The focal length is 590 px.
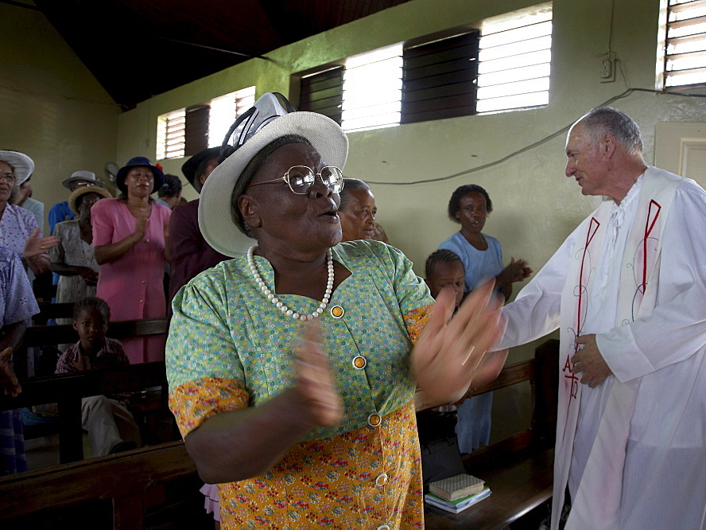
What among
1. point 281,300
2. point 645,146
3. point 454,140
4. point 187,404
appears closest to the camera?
point 187,404

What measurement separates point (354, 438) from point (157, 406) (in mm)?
2875

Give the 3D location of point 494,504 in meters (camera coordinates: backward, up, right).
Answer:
(-2.61, -1.07, 0.63)

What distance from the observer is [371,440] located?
1.23 meters

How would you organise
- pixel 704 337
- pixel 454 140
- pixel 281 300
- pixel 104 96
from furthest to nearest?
pixel 104 96
pixel 454 140
pixel 704 337
pixel 281 300

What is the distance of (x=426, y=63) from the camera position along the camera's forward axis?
5303 mm

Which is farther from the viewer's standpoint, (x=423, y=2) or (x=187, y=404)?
(x=423, y=2)

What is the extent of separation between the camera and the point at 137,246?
4.13 meters

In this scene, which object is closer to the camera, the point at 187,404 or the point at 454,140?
the point at 187,404

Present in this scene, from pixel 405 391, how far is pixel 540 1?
398 centimetres

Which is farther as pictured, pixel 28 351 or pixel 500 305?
pixel 28 351

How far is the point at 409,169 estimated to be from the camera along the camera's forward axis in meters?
5.35

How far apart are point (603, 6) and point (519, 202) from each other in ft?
4.80

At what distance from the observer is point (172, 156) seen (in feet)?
29.4

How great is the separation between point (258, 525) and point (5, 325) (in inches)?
94.1

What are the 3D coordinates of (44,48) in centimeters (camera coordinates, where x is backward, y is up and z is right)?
(-960, 352, -503)

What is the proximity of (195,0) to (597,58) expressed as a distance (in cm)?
480

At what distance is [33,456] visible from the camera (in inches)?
177

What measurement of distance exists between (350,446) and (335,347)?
21 centimetres

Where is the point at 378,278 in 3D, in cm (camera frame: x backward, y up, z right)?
(-138, -3, 6)

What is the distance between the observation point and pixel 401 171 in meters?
5.41

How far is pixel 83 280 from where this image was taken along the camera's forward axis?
5.17m

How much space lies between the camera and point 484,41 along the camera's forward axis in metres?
4.92
